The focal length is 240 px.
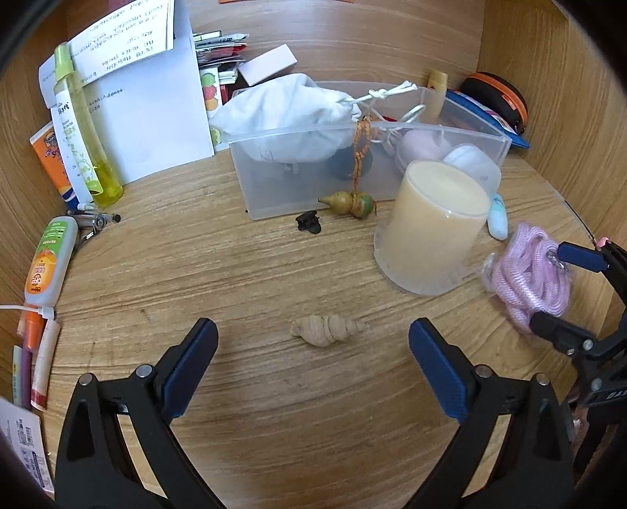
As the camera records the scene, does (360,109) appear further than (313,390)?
Yes

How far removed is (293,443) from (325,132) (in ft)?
0.567

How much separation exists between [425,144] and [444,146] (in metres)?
0.020

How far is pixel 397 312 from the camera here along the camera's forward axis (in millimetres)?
136

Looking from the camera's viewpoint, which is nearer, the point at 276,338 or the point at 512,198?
the point at 276,338

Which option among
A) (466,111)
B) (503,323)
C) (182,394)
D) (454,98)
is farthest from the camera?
(454,98)

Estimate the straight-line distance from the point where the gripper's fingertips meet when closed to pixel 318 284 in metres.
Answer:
0.025

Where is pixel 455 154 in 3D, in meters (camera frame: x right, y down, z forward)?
(0.112, -0.078, 0.155)

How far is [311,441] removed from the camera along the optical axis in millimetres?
90

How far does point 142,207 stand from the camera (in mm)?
201

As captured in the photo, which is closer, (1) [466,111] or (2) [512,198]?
(1) [466,111]

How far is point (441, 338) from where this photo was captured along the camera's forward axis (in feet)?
0.282

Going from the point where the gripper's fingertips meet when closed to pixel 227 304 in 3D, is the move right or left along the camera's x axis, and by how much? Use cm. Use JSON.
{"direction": "left", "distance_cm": 5.2}

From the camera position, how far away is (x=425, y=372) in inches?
3.43

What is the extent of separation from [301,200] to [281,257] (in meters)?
0.048

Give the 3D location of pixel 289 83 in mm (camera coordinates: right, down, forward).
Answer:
(-16, -112, 129)

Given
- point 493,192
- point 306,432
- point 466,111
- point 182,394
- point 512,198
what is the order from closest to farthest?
1. point 182,394
2. point 306,432
3. point 493,192
4. point 466,111
5. point 512,198

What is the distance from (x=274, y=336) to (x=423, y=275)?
9.2cm

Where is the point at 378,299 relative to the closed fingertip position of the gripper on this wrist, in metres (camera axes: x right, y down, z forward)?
(0.040, -0.007, 0.011)

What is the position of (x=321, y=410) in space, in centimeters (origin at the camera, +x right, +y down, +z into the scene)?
(0.4, 7.8, 10.1)

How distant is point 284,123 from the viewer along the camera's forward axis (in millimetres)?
133

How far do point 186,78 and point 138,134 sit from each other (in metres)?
0.087

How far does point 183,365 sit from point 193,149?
258mm

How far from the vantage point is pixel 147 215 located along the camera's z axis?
0.632ft

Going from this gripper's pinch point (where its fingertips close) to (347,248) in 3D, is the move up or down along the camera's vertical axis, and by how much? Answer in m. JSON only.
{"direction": "up", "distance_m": 0.038}

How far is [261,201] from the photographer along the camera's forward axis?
17.3 cm

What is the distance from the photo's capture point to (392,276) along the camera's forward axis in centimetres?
14.6
